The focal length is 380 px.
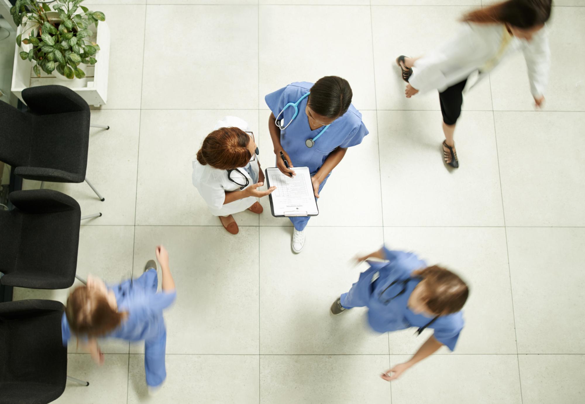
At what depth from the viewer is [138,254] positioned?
2.91m

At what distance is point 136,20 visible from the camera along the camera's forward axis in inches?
130

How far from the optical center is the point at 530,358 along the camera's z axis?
2836 millimetres

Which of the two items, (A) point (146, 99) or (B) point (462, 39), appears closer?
(B) point (462, 39)

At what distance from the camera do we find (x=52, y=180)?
2.39 metres

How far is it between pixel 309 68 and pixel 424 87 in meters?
1.07

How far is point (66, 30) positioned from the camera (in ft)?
8.77

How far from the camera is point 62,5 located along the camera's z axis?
2660 mm

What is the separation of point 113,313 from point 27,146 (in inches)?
66.7

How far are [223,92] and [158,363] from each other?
2.12 metres

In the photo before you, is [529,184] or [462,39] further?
[529,184]

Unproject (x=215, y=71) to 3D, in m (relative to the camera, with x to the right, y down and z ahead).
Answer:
(-0.66, -1.11, 3.23)

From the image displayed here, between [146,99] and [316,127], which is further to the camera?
[146,99]

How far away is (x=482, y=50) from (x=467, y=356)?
6.99 ft

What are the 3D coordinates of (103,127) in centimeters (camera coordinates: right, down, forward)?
(-154, -60, 308)

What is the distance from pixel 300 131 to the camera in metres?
2.10

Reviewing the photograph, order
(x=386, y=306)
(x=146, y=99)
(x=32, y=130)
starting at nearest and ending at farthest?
(x=386, y=306)
(x=32, y=130)
(x=146, y=99)

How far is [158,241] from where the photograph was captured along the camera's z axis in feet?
9.64

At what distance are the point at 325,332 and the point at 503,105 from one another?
245 centimetres

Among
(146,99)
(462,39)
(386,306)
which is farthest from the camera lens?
(146,99)

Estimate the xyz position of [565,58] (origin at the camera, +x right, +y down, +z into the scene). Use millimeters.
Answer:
(2415, -1268, 3348)

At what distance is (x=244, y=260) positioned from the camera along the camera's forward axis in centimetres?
292

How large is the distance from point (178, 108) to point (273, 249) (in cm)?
142
